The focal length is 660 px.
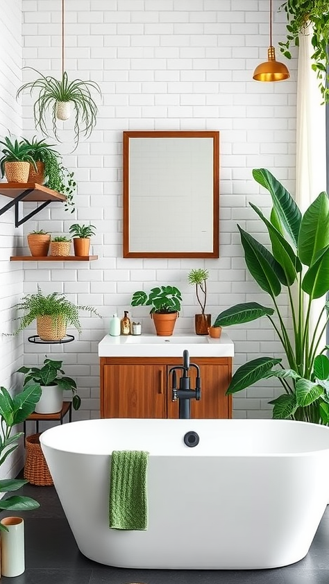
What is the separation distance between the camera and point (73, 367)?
4.62 m

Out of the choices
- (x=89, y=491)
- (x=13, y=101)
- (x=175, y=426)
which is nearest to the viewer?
(x=89, y=491)

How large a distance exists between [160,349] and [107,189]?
123 cm

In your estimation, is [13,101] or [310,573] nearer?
[310,573]

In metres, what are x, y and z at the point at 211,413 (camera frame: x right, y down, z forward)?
(0.29, 0.76, 4.13)

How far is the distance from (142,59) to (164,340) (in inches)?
76.4

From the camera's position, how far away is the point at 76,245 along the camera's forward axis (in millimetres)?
4387

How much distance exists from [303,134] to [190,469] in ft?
7.75

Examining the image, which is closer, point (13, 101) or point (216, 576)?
point (216, 576)

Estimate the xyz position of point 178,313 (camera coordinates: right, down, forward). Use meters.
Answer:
(0.09, 0.15, 4.48)

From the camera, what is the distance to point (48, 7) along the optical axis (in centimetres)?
448

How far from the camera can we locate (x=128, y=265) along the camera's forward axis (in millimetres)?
4592

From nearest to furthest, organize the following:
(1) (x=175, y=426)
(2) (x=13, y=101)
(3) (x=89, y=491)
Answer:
(3) (x=89, y=491) < (1) (x=175, y=426) < (2) (x=13, y=101)

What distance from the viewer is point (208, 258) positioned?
4.55 metres

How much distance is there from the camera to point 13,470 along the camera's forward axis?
427cm

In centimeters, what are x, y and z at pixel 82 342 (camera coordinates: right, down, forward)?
(-57, 35, 461)

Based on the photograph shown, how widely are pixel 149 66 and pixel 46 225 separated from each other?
4.31ft

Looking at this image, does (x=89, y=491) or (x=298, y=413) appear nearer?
(x=89, y=491)

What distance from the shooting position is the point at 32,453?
4119 mm

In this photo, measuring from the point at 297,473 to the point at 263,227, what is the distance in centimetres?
205

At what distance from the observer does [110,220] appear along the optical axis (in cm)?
458

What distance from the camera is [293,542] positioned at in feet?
10.1

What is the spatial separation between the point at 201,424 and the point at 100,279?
1.41 m
